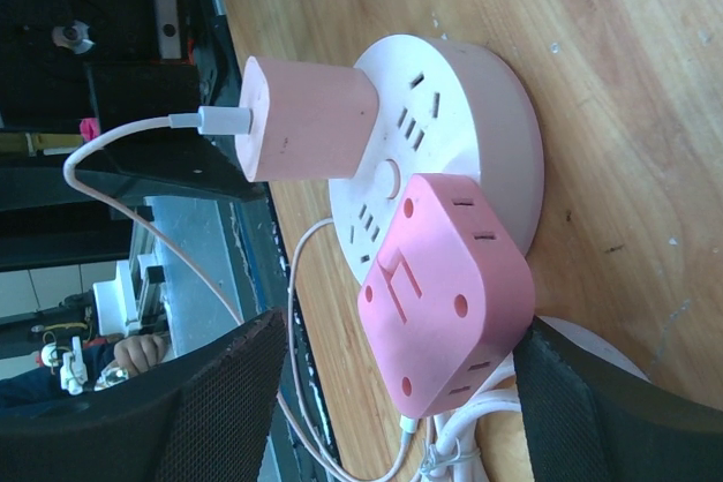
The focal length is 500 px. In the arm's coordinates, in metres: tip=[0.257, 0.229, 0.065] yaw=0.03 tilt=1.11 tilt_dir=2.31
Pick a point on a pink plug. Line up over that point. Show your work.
Pink plug: at (447, 290)
Going straight down, the gripper lands at: (402, 317)
Gap right in the picture: about 0.022 m
Gap up in the picture: about 0.012 m
Picture right, in the arm's axes = (cos(yaw), sin(yaw)) = (cos(0.03), sin(0.03)) = (1.000, 0.030)
Picture up, in the arm's axes = (-sin(yaw), cos(yaw)) = (-0.030, 1.000)
Move = gap right * picture right + gap up * picture up = 0.022 * (1.000, 0.030) + 0.012 * (-0.030, 1.000) = (0.022, 0.013) m
Target = tip + move = (0.257, 0.229) + (0.022, 0.013) = (0.279, 0.242) m
Distance to move = sqrt(0.022^2 + 0.013^2) = 0.026 m
Lined up already (within 0.02 m)? 0.026 >= 0.02, so no
